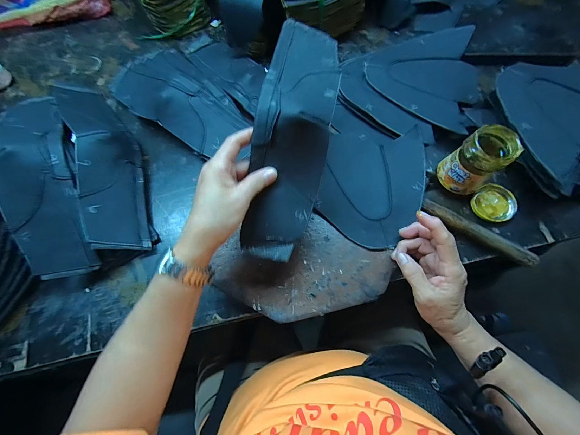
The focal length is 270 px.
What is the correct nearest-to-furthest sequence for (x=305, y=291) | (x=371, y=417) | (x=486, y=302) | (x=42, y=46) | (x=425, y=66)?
(x=371, y=417) < (x=305, y=291) < (x=425, y=66) < (x=42, y=46) < (x=486, y=302)

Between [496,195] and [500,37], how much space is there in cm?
31.3

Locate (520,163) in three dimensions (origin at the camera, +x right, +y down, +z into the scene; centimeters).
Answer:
(34.5, -8.1, 39.8)

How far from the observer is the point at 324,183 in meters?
0.398

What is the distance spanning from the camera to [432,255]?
342mm

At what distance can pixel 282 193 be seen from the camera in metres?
0.321

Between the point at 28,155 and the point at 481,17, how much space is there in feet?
2.461

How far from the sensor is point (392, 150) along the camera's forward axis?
0.416 meters

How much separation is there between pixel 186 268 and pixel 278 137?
0.168 metres

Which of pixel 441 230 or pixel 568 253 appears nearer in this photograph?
pixel 441 230

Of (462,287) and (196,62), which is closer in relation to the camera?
(462,287)

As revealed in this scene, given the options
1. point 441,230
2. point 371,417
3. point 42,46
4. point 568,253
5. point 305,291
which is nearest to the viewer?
point 371,417

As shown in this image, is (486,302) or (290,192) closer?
(290,192)

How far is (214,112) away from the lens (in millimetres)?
424

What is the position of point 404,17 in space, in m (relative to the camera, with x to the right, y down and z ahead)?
(0.225, -0.391, 0.521)

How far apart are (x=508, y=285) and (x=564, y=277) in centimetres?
27.5

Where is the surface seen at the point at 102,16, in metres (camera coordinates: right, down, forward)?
(-0.391, -0.420, 0.555)

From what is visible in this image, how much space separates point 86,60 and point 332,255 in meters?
0.598

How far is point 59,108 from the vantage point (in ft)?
1.293

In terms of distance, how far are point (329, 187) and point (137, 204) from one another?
29.1cm

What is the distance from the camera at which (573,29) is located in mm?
490

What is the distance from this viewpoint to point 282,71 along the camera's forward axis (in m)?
0.306

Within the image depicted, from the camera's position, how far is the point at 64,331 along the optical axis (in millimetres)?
361
